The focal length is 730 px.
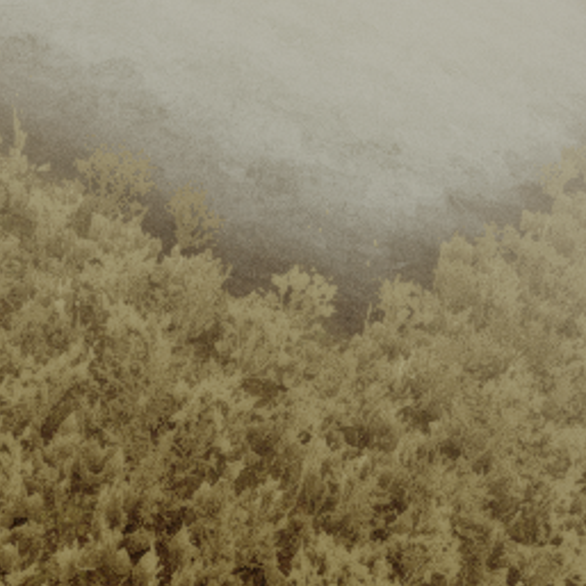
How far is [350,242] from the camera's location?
8106 millimetres

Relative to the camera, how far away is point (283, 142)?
956cm

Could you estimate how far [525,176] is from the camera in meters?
10.9

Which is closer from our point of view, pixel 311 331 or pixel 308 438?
pixel 308 438

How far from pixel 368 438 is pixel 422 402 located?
0.58 m

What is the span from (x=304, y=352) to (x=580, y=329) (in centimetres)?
336

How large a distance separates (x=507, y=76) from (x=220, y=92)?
24.5ft

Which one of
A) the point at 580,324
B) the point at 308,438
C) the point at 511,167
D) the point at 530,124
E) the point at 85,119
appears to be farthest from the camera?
the point at 530,124

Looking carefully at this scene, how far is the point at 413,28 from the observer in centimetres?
1598

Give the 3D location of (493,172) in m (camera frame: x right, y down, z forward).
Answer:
(3.02, -1.85, 10.73)

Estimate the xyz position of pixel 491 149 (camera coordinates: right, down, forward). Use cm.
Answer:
(318, -233, 1141)

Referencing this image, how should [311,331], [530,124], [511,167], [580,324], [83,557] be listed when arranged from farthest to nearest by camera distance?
[530,124] → [511,167] → [580,324] → [311,331] → [83,557]

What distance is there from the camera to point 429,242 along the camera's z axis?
28.2 feet

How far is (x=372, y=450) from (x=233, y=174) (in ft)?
13.2

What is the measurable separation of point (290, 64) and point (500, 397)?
768cm

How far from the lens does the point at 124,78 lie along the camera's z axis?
954cm

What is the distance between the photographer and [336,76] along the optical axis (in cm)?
1213

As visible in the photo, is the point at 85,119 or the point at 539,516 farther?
the point at 85,119

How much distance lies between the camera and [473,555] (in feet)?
18.0

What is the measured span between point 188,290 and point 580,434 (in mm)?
3392

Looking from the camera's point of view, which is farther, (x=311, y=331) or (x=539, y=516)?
(x=311, y=331)

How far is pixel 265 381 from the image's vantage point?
20.1ft

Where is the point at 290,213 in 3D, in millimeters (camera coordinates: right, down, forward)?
(-17, -940, 8238)
